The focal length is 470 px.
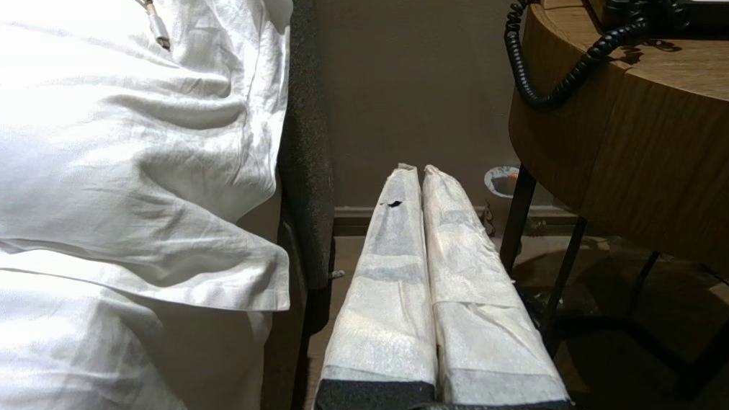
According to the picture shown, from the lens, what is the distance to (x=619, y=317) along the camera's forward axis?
81.8 cm

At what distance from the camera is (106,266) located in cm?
27.3

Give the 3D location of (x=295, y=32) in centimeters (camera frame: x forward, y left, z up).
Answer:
(54.4, 7.9, 20.2)

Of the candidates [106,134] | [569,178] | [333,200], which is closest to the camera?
[106,134]

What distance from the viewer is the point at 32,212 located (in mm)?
259

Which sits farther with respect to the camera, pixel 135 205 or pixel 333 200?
pixel 333 200

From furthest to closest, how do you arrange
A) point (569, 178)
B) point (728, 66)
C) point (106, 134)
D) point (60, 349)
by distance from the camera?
1. point (569, 178)
2. point (728, 66)
3. point (106, 134)
4. point (60, 349)

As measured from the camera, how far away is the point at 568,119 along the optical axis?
42.5 centimetres

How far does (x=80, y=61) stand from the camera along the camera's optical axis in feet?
0.990

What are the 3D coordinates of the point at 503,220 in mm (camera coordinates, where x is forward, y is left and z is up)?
(931, -285, -32)

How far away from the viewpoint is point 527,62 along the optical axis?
18.43 inches

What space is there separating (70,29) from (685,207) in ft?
1.607

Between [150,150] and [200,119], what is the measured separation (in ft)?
0.238

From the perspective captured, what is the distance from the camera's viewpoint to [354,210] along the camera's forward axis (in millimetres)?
1068

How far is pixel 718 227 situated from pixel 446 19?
1.685ft

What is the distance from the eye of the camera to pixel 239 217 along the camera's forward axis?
37.3cm

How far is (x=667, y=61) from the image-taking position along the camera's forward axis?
1.211 ft

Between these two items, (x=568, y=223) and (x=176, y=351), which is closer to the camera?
(x=176, y=351)

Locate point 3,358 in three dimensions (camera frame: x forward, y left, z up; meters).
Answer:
(0.222, 0.171, -0.073)

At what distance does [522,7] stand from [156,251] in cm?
41.7

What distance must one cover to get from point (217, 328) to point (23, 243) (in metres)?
0.137

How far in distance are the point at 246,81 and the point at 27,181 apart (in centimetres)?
22.3

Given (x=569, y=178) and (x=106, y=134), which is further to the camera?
(x=569, y=178)
